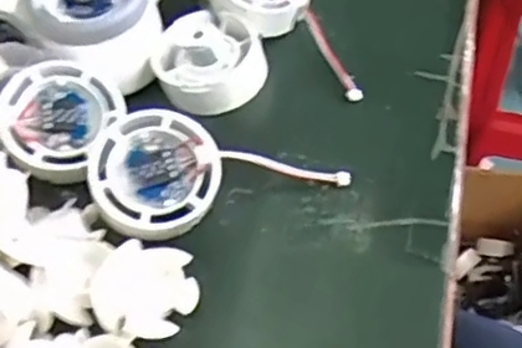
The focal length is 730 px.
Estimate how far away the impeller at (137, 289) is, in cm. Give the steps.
Edge pixels: (88, 289), (199, 289)
Real span ≈ 4.7 cm
Span in pixels = 199 - 88 = 111 px
Distance from the camera = focal length * real span / span in pixels = 730 * 4.7 / 111 = 30.9 cm
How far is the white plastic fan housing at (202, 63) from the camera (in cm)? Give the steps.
Edge pixels: (151, 63), (268, 63)
Real span ≈ 6.1 cm
Span in pixels = 268 - 151 = 117 px
Distance from the camera = focal length * real span / span in pixels = 730 * 6.1 / 117 = 38.1 cm
